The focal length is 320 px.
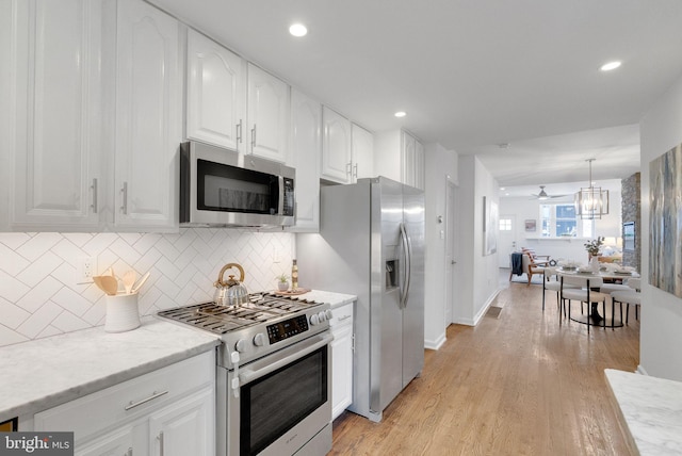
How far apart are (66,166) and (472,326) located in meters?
4.96

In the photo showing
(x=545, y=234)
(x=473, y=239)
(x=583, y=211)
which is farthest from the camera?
(x=545, y=234)

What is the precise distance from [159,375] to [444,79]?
242 cm

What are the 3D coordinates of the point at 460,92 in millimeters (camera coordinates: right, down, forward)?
(935, -1059, 2508)

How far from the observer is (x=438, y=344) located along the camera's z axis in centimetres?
395

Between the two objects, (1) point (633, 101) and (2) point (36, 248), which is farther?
(1) point (633, 101)

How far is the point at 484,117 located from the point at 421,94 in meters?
0.91

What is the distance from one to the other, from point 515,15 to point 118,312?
243 cm

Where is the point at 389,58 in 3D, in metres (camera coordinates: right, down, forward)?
(0.30, -1.07, 2.02)

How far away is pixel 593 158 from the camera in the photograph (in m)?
5.09

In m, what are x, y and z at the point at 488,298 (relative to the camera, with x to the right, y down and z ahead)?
(2.84, 1.37, 6.20)

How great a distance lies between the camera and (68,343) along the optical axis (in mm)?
1384

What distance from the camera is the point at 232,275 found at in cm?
221

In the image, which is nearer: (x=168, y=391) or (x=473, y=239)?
(x=168, y=391)

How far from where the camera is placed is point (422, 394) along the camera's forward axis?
284 centimetres

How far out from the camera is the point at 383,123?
316 cm

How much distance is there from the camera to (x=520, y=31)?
5.70ft

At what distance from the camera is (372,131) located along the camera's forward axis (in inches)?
134

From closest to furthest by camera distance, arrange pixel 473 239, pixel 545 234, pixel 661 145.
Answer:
pixel 661 145, pixel 473 239, pixel 545 234

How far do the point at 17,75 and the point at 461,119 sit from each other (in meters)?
3.11

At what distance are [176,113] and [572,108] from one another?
310cm

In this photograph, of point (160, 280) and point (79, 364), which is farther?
point (160, 280)

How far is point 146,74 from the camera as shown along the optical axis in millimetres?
1510
